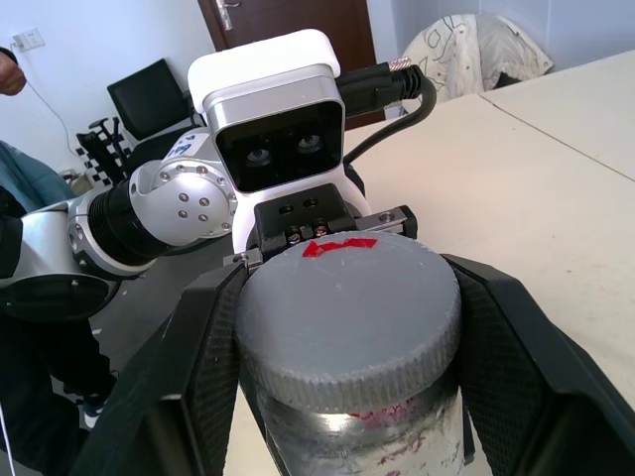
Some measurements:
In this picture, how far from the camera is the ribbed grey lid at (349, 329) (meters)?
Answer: 0.076 m
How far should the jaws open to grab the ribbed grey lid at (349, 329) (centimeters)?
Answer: 4.6 cm
